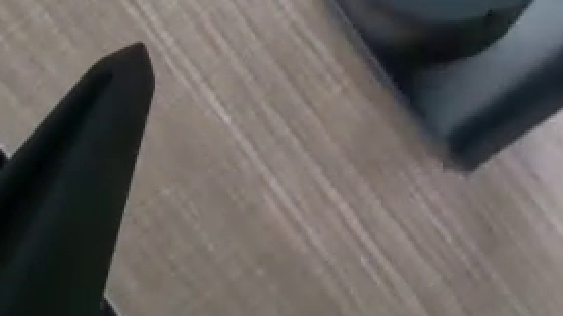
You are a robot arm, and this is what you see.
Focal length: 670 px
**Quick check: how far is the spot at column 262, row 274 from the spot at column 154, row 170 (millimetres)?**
Around 47 millimetres, point to point.

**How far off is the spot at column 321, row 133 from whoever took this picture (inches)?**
Looks like 8.3 inches.

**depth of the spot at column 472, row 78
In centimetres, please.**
10.1 centimetres.

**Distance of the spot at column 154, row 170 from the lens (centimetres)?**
Around 21.8 centimetres.

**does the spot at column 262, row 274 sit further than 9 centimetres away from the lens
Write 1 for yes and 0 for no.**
1

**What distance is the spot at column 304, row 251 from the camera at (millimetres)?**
212 millimetres from the camera.

